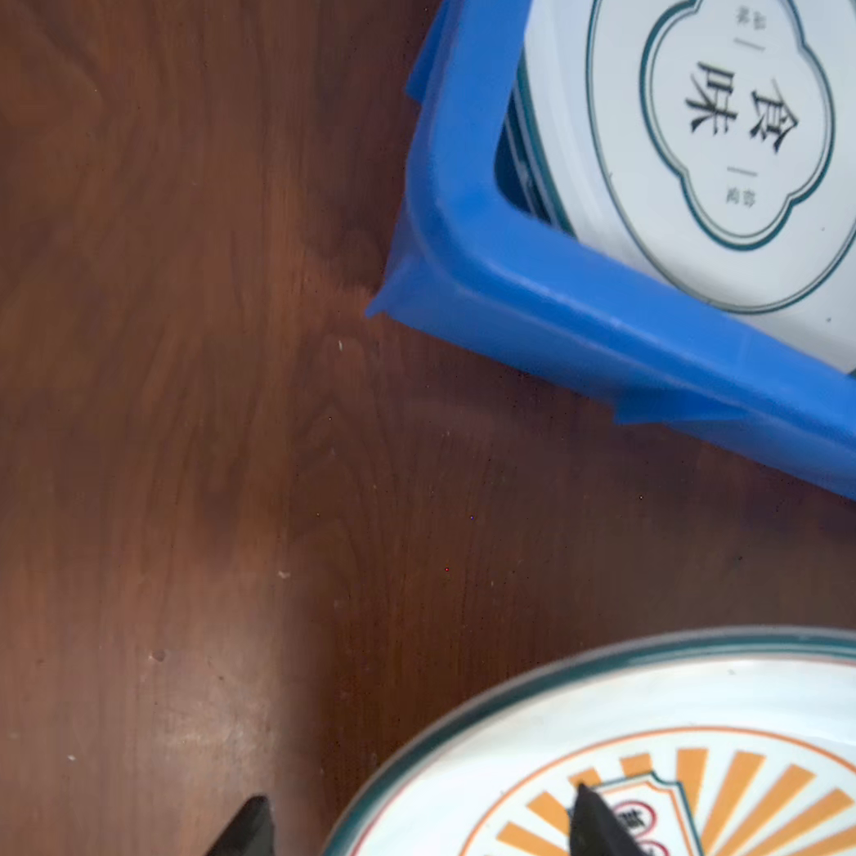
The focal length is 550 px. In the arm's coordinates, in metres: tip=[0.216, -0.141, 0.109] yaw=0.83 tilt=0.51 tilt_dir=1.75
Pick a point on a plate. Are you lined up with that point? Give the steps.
Plate: at (823, 773)
Going straight down, the gripper lands at: (383, 752)
Error right in the picture ≈ 0.102 m
Error up in the picture ≈ -0.011 m
Picture right, in the arm's axes = (cos(yaw), sin(yaw)) = (cos(0.83), sin(0.83)) = (0.675, 0.738)
Picture up, in the arm's axes = (-sin(yaw), cos(yaw)) = (-0.738, 0.675)
Move = error right × picture right + error up × picture up = 0.102 × (0.675, 0.738) + (-0.011) × (-0.738, 0.675) = (0.077, 0.068) m
New position = tip + move = (0.216, -0.141) + (0.077, 0.068) = (0.293, -0.073) m
Distance to move = √(0.077² + 0.068²) = 0.103 m
Lined up (within 0.02 m)? 0.103 ≥ 0.02, so no
